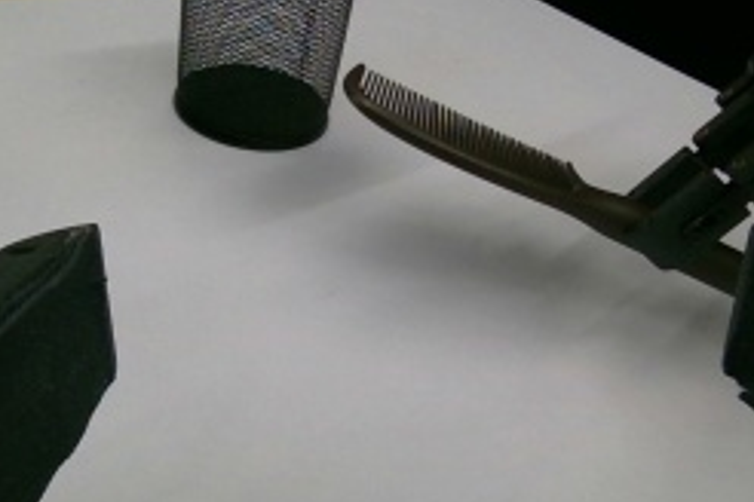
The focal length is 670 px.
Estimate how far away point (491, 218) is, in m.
0.34
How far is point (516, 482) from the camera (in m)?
0.22
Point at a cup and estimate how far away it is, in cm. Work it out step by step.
Position in the image: (262, 22)
Opposite edges: (182, 19), (347, 19)
Size in pixels = 347 - 182 = 165 px
Physical size ≈ 7.7 cm
Distance = focal length * physical size / size in pixels = 670 * 7.7 / 165 = 31.3 cm
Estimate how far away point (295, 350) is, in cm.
24.0
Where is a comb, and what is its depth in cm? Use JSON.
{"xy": [476, 151], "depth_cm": 26.0}
